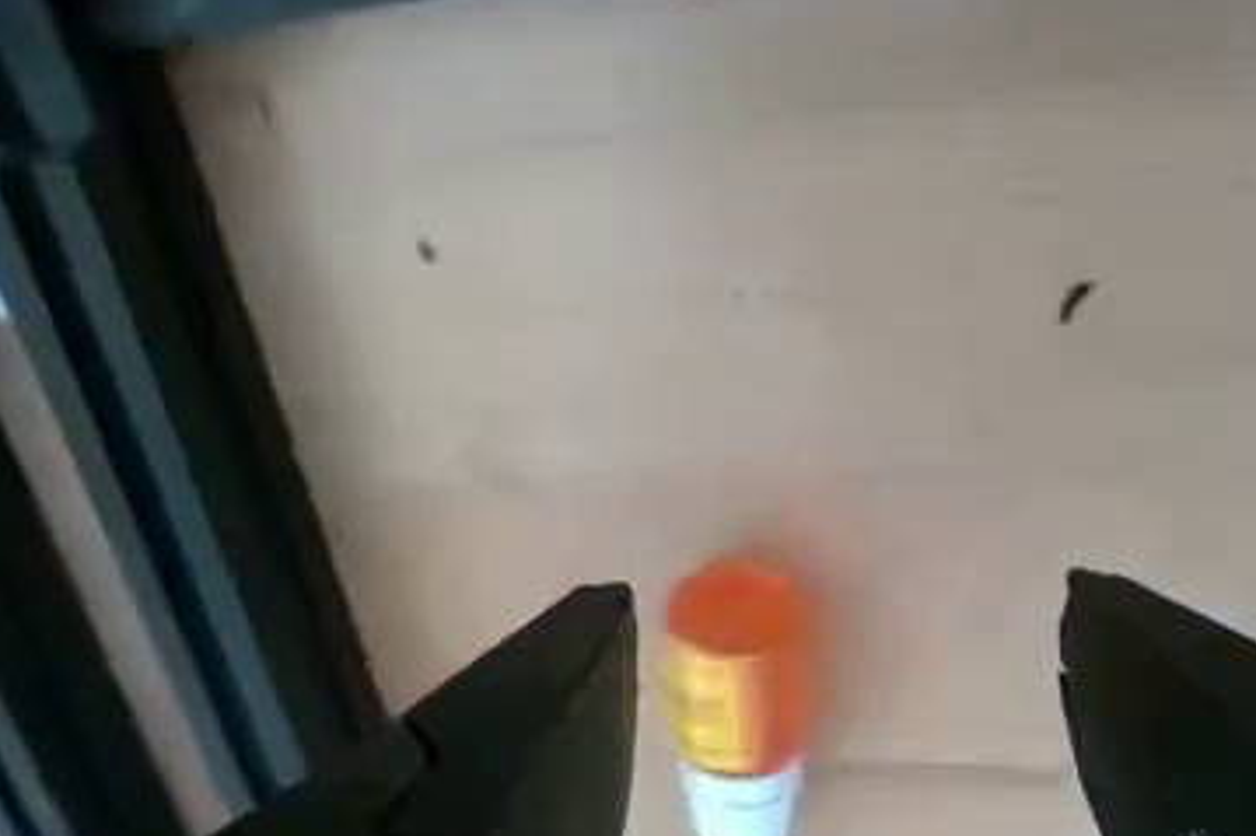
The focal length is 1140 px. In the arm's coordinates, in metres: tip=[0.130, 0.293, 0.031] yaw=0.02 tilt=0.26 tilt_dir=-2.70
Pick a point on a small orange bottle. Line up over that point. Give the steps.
Small orange bottle: pixel (743, 610)
Going straight down, the gripper lands at: (884, 443)
Gap right in the picture ≈ -0.016 m
Gap up in the picture ≈ -0.023 m
Picture right, in the arm's axes = (cos(yaw), sin(yaw)) = (cos(0.02), sin(0.02)) = (1.000, 0.020)
Picture up, in the arm's axes = (-sin(yaw), cos(yaw)) = (-0.020, 1.000)
Move = gap right × picture right + gap up × picture up = -0.016 × (1.000, 0.020) + (-0.023) × (-0.020, 1.000) = (-0.016, -0.023) m
New position = tip + move = (0.130, 0.293) + (-0.016, -0.023) = (0.114, 0.270) m
Length of the move = √((-0.016)² + (-0.023)²) = 0.028 m
Already lined up (within 0.02 m)? 0.028 ≥ 0.02, so no
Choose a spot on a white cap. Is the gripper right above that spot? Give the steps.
White cap: pixel (743, 802)
Going straight down, the gripper lands at: (884, 443)
Gap right in the picture ≈ -0.015 m
Gap up in the picture ≈ -0.050 m
Picture right, in the arm's axes = (cos(yaw), sin(yaw)) = (cos(0.02), sin(0.02)) = (1.000, 0.020)
Picture up, in the arm's axes = (-sin(yaw), cos(yaw)) = (-0.020, 1.000)
Move = gap right × picture right + gap up × picture up = -0.015 × (1.000, 0.020) + (-0.050) × (-0.020, 1.000) = (-0.014, -0.050) m
New position = tip + move = (0.130, 0.293) + (-0.014, -0.050) = (0.116, 0.243) m
Length of the move = √((-0.014)² + (-0.050)²) = 0.052 m
Lined up (within 0.02 m)? 0.052 ≥ 0.02, so no
